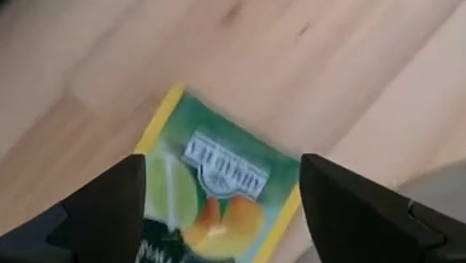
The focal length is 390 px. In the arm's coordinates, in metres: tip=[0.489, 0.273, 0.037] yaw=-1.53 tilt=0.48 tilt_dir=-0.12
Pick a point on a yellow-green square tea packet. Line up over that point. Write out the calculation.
Yellow-green square tea packet: at (207, 210)
Where the gripper would land: (209, 169)
Offset right in the image ≈ -0.001 m
Offset up in the image ≈ -0.015 m
Image right, in the arm's axes = (cos(yaw), sin(yaw)) = (cos(-1.53), sin(-1.53)) = (0.041, -0.999)
Image up, in the arm's axes = (-sin(yaw), cos(yaw)) = (0.999, 0.041)
Move = offset right × image right + offset up × image up = -0.001 × (0.041, -0.999) + (-0.015) × (0.999, 0.041) = (-0.015, 0.000) m
Target = tip + move = (0.489, 0.273) + (-0.015, 0.000) = (0.474, 0.273) m
Length of the move = √((-0.015)² + 0.000²) = 0.015 m
Lined up already (within 0.02 m)? 0.015 < 0.02, so yes
